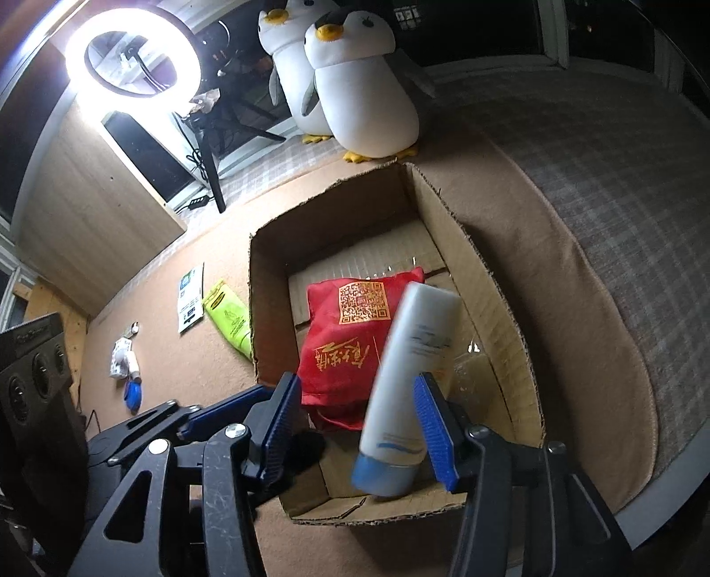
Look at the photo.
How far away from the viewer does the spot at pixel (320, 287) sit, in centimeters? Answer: 23.2
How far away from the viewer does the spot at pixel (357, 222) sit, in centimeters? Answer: 27.1
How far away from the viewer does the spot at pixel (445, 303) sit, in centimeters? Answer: 15.8
